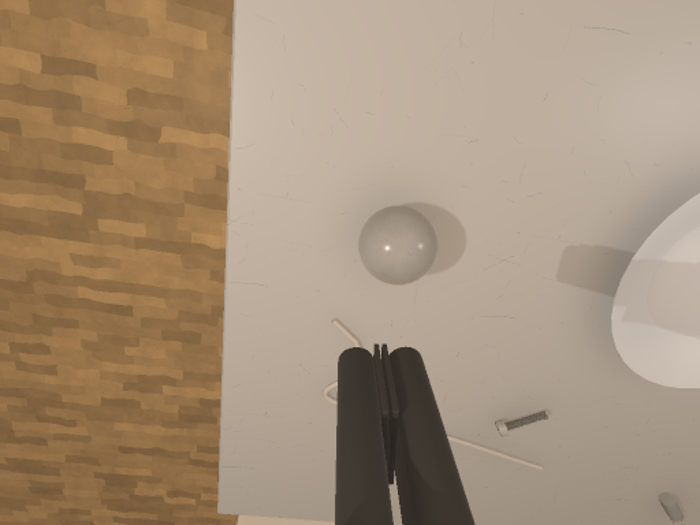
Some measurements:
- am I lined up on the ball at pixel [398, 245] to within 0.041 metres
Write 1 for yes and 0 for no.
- 1
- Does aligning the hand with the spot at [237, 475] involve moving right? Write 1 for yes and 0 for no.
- 0
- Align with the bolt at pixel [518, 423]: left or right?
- Right.
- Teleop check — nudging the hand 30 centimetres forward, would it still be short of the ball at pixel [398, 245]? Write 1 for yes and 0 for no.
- 0
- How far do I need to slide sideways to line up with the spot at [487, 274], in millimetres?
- 110 millimetres to the right.
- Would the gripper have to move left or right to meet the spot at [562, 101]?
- Right.
